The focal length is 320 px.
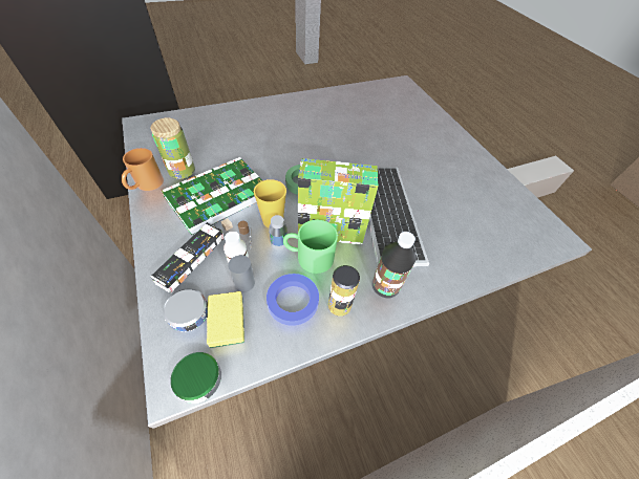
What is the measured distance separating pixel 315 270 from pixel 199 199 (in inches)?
14.54

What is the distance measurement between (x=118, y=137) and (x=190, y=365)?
1593 mm

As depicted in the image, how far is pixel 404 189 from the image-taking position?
945mm

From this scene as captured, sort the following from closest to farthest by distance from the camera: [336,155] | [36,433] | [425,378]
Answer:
[36,433]
[336,155]
[425,378]

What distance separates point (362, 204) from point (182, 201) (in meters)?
0.478

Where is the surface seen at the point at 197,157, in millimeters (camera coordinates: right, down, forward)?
(-372, -252, 1001)

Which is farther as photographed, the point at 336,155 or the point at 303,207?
the point at 336,155

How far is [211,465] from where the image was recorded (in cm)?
122.0

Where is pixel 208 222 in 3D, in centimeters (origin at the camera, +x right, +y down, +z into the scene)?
(-28.4, -4.3, 83.4)

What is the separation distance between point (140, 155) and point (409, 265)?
2.525 ft

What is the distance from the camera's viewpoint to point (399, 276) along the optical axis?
663 mm

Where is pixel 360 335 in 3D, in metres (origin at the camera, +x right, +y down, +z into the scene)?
(0.089, 0.207, 0.687)

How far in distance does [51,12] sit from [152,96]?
1.464 ft

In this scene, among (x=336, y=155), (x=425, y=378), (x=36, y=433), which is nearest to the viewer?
(x=36, y=433)

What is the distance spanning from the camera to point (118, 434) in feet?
3.401

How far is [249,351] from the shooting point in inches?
25.83

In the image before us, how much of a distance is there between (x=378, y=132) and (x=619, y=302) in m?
1.717

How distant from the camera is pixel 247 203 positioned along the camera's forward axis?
0.882 metres

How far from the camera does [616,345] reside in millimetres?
1582

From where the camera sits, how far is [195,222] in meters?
0.815

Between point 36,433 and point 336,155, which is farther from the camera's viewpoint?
point 336,155

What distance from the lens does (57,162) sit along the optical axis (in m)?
2.155
